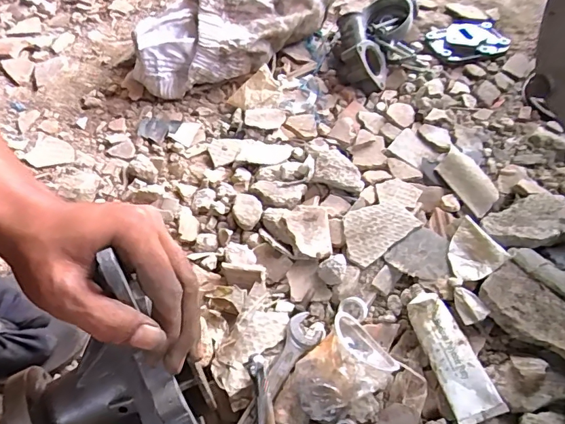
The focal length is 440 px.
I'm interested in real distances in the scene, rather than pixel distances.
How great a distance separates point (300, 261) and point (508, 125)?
33.3 centimetres

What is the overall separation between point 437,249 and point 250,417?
252 mm

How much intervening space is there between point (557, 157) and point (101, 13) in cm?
67.7

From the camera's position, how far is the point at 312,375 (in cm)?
38.2

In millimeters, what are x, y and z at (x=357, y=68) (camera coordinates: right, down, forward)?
(102, -194, 593)

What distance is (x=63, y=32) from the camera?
65.6cm

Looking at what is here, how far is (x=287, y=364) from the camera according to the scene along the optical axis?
15.81 inches

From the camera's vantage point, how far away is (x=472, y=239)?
1.507 feet

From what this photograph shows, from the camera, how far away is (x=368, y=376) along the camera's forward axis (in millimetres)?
384

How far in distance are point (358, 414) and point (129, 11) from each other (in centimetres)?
64.8

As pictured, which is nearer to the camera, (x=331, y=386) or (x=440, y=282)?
(x=331, y=386)

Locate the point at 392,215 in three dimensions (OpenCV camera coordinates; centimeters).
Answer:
(12.4, 0.4, 49.1)

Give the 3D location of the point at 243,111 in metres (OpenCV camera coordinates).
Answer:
(-0.052, -0.133, 0.581)

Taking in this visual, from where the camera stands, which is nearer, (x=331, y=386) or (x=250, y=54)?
(x=331, y=386)

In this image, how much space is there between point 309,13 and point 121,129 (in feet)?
0.975

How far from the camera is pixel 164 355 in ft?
0.836

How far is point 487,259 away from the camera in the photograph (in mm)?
447

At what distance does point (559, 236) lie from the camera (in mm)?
461

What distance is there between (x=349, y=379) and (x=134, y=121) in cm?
41.5

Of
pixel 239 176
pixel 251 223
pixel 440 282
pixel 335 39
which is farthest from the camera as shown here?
pixel 335 39

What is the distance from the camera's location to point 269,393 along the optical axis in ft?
1.258

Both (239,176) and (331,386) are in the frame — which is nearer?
(331,386)

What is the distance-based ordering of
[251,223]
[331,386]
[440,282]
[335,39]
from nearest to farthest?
[331,386], [440,282], [251,223], [335,39]
